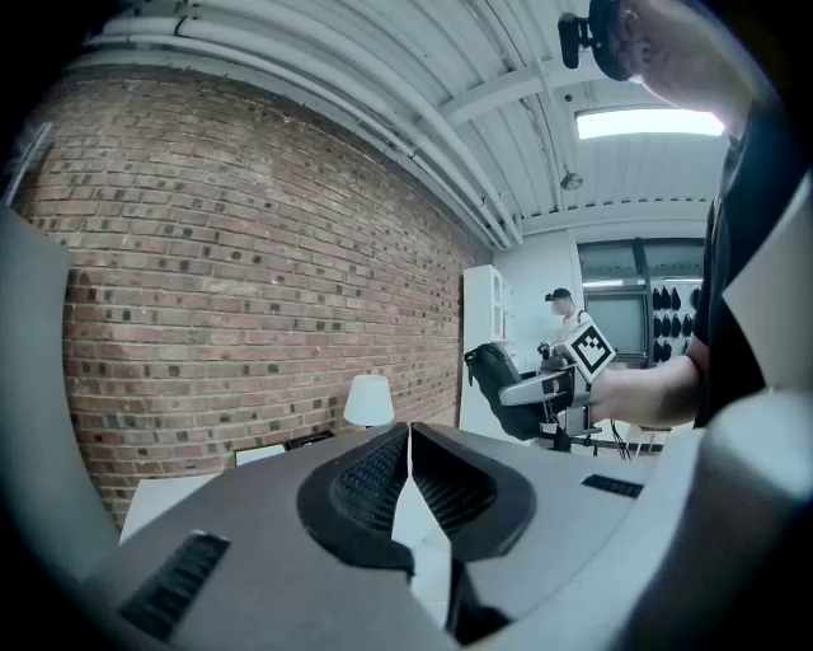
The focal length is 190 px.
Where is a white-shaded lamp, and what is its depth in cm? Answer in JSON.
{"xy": [369, 407], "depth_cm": 72.6}
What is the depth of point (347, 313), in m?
0.92
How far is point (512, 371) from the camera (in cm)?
25.6
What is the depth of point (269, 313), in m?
0.66
